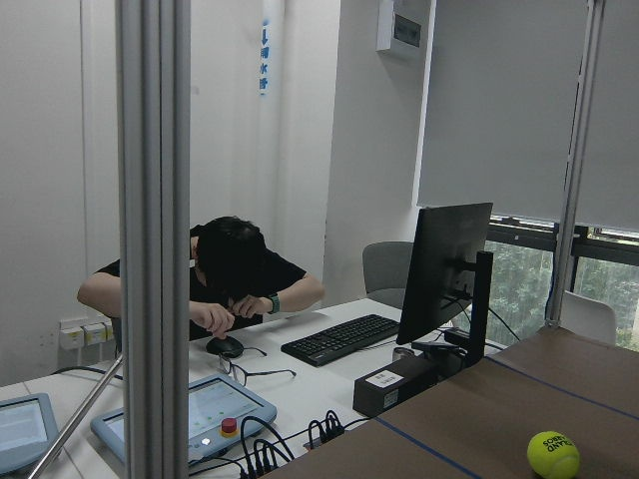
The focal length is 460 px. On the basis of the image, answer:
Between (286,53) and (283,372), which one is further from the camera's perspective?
(286,53)

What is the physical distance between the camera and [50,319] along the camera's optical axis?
2.114 m

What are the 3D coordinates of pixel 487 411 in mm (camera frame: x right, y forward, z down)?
(309, 851, 313)

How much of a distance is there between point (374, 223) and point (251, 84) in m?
1.041

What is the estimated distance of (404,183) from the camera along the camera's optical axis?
2.901 m

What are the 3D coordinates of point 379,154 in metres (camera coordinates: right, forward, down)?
(0.345, 2.655, -0.500)

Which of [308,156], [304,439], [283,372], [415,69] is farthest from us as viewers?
[415,69]

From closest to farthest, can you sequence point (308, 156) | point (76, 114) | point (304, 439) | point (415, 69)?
point (304, 439) → point (76, 114) → point (308, 156) → point (415, 69)

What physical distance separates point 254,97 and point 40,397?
1942 millimetres

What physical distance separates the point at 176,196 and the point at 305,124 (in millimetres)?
2035

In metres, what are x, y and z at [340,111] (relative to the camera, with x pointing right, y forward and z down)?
(0.108, 2.350, -0.661)

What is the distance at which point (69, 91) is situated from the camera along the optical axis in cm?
201.8

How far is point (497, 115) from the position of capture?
8.739 ft

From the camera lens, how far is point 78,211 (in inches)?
83.72

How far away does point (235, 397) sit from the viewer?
3.224 feet

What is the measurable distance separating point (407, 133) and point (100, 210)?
178.0 cm

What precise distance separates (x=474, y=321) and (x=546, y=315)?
11.37 inches

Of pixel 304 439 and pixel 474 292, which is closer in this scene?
pixel 304 439

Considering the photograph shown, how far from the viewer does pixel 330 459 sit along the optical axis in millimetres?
684

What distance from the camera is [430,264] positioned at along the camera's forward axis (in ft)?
3.482

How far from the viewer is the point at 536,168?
2550mm

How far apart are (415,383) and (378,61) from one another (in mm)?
1949

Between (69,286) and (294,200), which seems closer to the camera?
(69,286)
